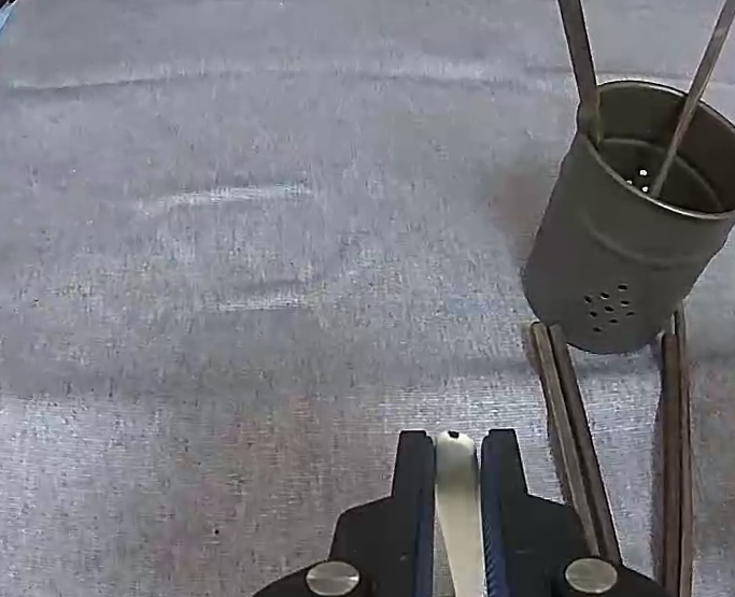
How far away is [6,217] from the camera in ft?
1.043

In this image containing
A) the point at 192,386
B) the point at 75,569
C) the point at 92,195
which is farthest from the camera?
the point at 92,195

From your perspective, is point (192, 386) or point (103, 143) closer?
point (192, 386)

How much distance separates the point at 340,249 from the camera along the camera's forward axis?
1.051ft

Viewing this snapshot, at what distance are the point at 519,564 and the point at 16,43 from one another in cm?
48.2

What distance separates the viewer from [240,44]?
1.366 ft

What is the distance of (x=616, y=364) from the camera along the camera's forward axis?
291 mm

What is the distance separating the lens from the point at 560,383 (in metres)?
0.277

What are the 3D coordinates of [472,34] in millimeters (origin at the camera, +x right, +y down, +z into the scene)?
(73, -190, 445)

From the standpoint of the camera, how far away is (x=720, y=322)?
12.20 inches

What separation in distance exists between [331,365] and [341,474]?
1.98 inches

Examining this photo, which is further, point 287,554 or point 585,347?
point 585,347

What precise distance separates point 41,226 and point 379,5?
0.290 m

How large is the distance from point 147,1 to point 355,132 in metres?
0.219

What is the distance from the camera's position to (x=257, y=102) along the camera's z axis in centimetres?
38.2

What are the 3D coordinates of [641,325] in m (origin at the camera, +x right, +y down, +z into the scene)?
(0.122, 0.013, 0.277)

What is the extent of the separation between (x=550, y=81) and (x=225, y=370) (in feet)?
0.959

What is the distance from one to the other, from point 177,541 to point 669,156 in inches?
9.88

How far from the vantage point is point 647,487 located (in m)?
0.256

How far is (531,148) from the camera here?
1.232 feet

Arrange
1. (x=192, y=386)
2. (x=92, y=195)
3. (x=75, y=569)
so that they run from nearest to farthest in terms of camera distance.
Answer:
(x=75, y=569) < (x=192, y=386) < (x=92, y=195)

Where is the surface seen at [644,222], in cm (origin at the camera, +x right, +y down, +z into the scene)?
(10.2, -2.8, 22.8)

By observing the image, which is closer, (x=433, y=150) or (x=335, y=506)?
(x=335, y=506)
